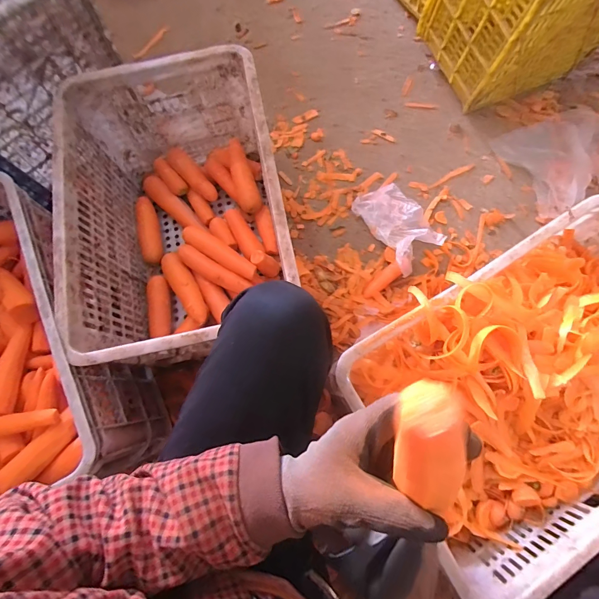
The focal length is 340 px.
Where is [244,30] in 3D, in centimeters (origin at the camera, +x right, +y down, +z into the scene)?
(-15.3, -74.8, 95.5)

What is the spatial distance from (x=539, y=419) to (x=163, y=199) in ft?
2.661

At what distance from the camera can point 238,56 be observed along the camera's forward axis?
61.6 centimetres

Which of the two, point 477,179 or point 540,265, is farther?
point 477,179

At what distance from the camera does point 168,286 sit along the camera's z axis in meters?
0.724

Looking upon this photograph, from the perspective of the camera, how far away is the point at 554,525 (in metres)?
0.461

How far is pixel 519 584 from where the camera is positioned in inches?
16.25

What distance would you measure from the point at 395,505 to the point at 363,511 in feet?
0.071

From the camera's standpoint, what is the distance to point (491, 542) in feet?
1.644

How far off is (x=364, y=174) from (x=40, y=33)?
2.208 ft

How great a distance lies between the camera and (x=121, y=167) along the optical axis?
0.743m

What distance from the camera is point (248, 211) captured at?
0.748m

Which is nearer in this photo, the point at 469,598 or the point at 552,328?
the point at 469,598

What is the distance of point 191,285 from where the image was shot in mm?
702

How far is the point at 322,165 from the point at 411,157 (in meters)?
0.223

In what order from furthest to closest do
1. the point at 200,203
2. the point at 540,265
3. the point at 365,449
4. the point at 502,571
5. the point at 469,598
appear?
1. the point at 200,203
2. the point at 540,265
3. the point at 502,571
4. the point at 469,598
5. the point at 365,449

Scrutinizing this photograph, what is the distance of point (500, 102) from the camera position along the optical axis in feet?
2.885

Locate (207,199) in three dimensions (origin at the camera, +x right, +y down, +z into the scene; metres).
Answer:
(-0.209, -0.226, 0.776)

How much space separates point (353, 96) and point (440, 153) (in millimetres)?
275

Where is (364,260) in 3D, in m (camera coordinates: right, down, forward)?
(0.150, -0.091, 0.792)

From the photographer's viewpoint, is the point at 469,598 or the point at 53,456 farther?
the point at 53,456

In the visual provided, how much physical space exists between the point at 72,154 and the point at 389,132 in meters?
0.704

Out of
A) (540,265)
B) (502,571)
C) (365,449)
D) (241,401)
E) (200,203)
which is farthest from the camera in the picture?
(200,203)
